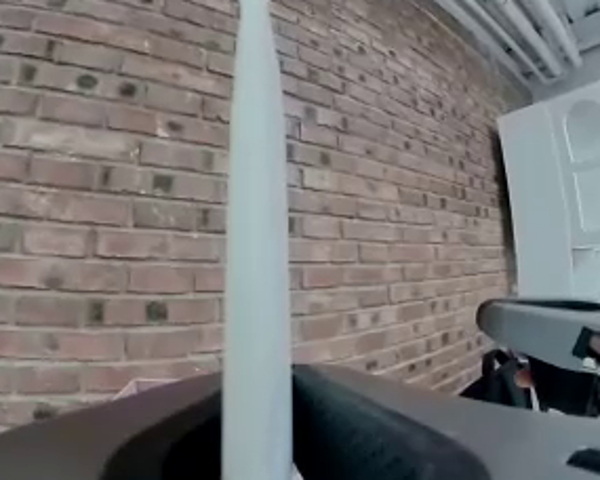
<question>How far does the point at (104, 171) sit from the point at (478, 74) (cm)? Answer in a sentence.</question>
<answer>The distance of the point at (478, 74) from the point at (104, 171) is about 181.9 cm.</answer>
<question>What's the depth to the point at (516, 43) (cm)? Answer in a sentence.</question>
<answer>The point at (516, 43) is at a depth of 156.4 cm.</answer>
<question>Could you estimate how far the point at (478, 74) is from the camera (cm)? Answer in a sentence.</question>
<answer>Looking through the camera, the point at (478, 74) is about 146.8 cm away.</answer>
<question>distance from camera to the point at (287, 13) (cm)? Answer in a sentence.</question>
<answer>In camera coordinates, the point at (287, 13) has a depth of 75.9 cm.</answer>
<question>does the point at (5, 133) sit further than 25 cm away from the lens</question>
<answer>Yes.</answer>
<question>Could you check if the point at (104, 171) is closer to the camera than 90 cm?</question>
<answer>Yes.</answer>
